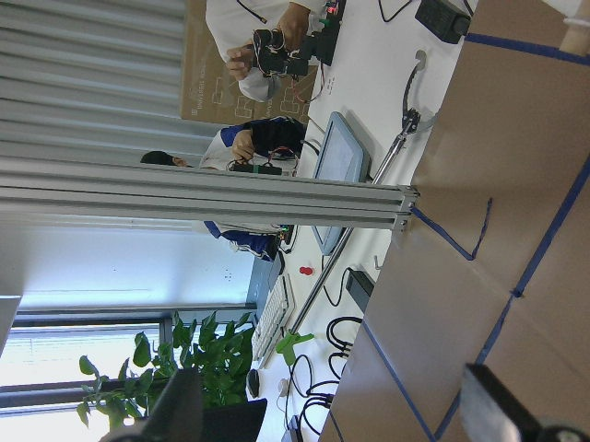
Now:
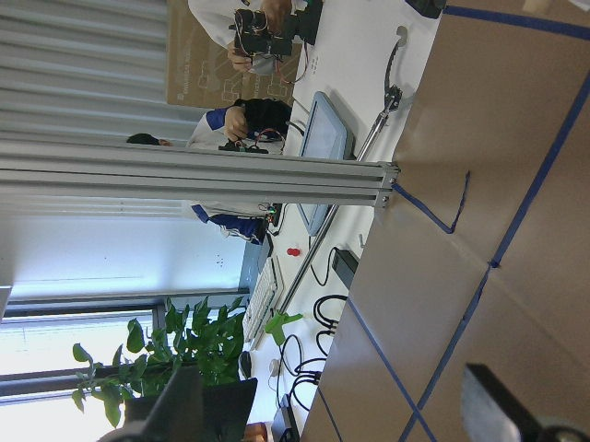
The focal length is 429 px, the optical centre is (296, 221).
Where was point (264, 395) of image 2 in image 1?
[272, 416]
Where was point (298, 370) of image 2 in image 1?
[308, 392]
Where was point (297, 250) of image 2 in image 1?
[309, 268]
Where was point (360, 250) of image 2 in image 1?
[376, 273]
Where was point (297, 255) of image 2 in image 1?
[309, 274]
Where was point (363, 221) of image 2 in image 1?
[378, 242]
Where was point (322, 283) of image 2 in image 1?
[335, 303]
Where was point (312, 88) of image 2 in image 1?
[327, 108]
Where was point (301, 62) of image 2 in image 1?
[317, 82]
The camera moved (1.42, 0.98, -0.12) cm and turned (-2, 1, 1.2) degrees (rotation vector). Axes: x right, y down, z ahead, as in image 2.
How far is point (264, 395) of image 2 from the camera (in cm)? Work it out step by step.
Same point in image 1: (272, 416)
Lens distortion: small
With the camera's turn undone = (272, 416) rotated by (2, -1, -1.2) degrees = (269, 399)
Parallax in x = 269 − 264 = 5 px, too small to triangulate
Depth by eye ≈ 146.4 cm
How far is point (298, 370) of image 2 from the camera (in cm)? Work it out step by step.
Same point in image 1: (308, 392)
Lens distortion: small
With the camera's turn undone = (308, 392) rotated by (2, -1, -1.2) degrees = (304, 375)
Parallax in x = 304 − 298 = 6 px, too small to triangulate
Depth by eye ≈ 107.4 cm
